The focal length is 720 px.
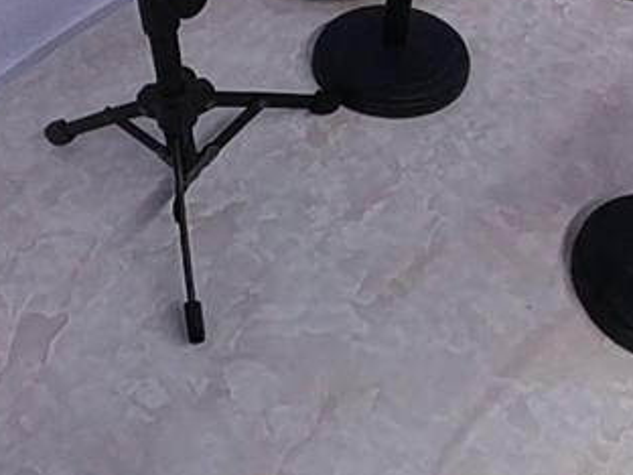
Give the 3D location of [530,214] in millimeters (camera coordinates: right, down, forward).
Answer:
(129, -15, 421)

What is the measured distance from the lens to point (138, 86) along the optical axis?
0.490 meters

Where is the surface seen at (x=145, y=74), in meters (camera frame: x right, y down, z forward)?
(-0.124, -0.117, 0.497)

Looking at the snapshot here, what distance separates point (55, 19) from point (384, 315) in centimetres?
36.4

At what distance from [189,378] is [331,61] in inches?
9.30

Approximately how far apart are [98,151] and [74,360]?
0.487 ft

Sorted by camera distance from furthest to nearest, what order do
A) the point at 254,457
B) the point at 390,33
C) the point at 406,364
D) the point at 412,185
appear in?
1. the point at 390,33
2. the point at 412,185
3. the point at 406,364
4. the point at 254,457

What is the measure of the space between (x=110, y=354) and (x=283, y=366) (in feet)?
0.306

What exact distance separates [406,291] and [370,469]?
4.07 inches

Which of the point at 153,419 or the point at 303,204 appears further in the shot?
the point at 303,204

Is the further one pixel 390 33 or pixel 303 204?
pixel 390 33

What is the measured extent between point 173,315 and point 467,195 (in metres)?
0.187

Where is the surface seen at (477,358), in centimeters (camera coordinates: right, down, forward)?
(8.4, 6.3, 36.4)

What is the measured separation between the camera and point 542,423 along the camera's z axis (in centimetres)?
34.2

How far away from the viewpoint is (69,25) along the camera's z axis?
1.784ft

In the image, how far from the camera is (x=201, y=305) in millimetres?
386

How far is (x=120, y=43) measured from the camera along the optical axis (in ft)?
1.700

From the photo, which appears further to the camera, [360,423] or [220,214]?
[220,214]

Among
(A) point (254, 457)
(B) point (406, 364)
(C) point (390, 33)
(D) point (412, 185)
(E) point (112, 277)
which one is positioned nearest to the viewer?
(A) point (254, 457)

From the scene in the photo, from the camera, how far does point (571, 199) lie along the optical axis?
0.427m

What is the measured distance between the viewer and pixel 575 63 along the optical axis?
506mm

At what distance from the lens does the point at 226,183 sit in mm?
435

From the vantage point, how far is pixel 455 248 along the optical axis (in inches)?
15.95
